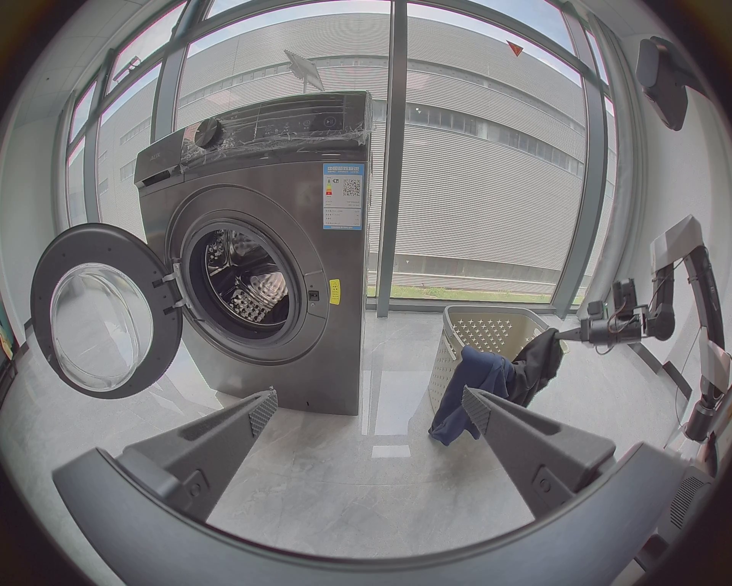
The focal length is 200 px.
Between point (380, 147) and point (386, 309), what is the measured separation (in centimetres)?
86.1

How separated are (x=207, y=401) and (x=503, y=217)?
1.764 metres

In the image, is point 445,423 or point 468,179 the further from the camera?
point 468,179

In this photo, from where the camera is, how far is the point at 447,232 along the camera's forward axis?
1.091m

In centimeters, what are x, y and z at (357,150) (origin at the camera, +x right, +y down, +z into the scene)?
(-1.2, -22.1, 27.0)

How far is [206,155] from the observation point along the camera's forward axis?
0.845ft

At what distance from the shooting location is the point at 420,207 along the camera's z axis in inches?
40.59

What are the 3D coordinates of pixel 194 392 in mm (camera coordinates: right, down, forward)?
(-687, 404, 587)

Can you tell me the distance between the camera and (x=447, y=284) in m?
1.247

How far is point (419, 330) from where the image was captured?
1.066 meters

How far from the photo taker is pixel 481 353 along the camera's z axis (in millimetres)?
397

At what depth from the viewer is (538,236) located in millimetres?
1071

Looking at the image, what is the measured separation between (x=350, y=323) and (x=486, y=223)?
1.106m

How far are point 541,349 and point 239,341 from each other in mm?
790

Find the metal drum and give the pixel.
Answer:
(245, 282)

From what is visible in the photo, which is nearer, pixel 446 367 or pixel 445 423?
pixel 445 423

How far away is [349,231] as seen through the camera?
330 millimetres

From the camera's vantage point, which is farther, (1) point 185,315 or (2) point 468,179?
(2) point 468,179
